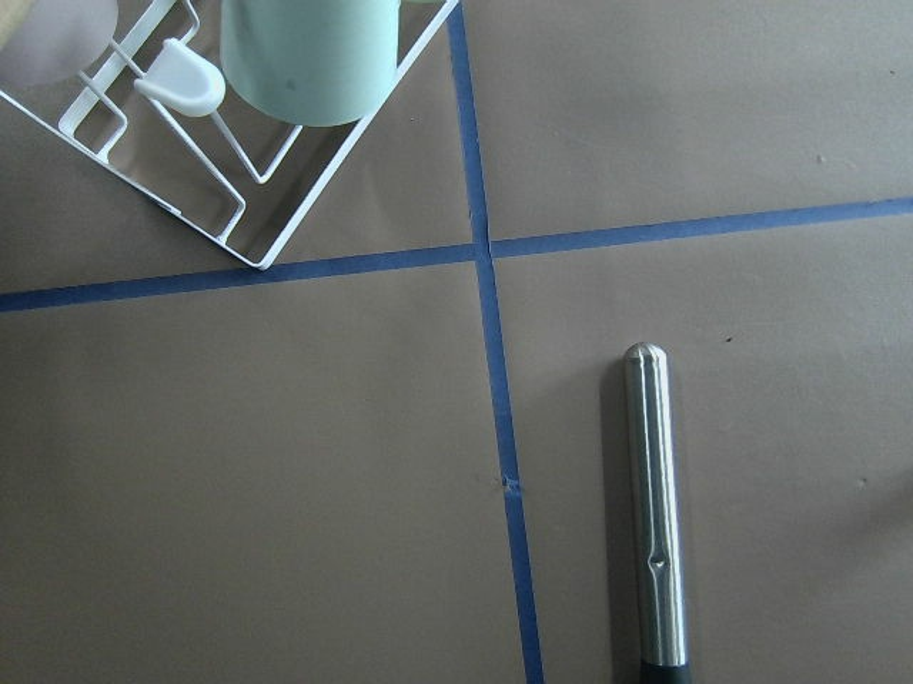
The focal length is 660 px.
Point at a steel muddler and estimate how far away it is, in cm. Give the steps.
Location: (656, 529)
Edge pixels: (637, 515), (678, 512)
Apparent span = sqrt((678 - 637)**2 + (515 - 512)**2) = 41 px
Real span ~ 2.2 cm
Depth = focal length * real span / apparent span = 660 * 2.2 / 41 = 35.4 cm
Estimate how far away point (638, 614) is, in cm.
37.3
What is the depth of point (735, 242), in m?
0.385
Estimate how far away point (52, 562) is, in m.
0.354
